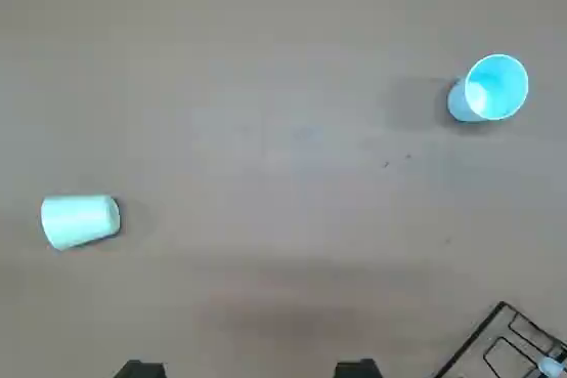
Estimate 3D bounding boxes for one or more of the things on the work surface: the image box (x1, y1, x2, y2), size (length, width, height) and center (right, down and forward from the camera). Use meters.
1. light blue cup: [447, 54, 528, 122], [0.077, 0.076, 0.079], [0.261, -0.125, 0.549] m
2. light blue cup: [41, 195, 121, 250], [0.090, 0.070, 0.072], [-0.278, 0.042, 0.559] m

